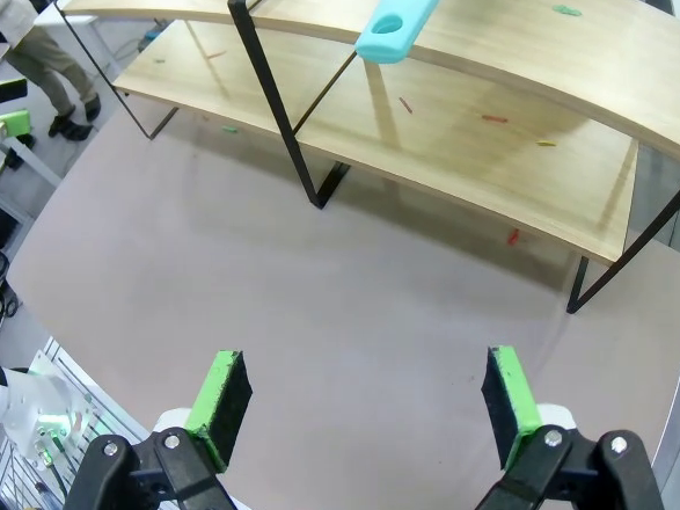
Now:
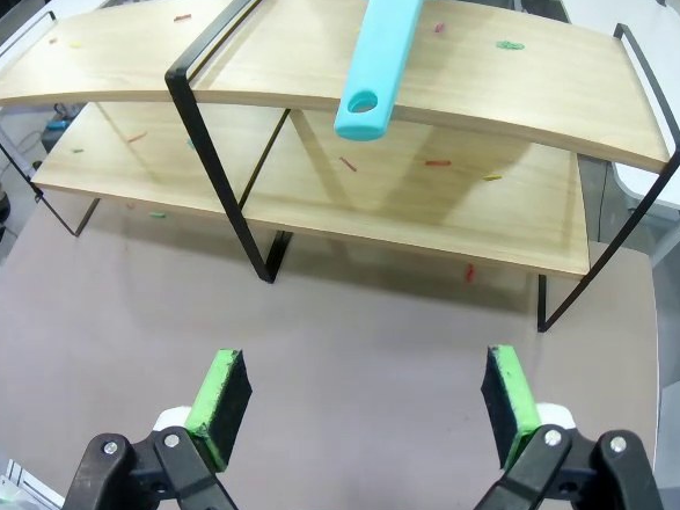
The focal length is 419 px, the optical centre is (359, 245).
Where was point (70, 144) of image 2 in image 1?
[153, 54]
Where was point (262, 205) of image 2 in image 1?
[315, 132]
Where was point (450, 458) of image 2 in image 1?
[445, 413]
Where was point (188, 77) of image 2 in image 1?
[249, 4]
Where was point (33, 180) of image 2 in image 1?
[114, 83]
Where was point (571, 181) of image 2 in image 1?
[626, 165]
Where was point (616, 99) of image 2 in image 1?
[669, 83]
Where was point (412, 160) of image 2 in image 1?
[469, 111]
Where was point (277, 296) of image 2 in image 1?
[323, 224]
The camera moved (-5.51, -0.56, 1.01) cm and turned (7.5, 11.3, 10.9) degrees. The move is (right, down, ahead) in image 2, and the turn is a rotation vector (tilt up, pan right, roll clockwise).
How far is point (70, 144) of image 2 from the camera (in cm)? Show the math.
In image 1: (153, 54)
Lens distortion: too large to triangulate
Depth ~ 56.9 cm
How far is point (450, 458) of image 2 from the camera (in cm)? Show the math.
In image 1: (445, 413)
Lens distortion: too large to triangulate
Depth ~ 46.3 cm
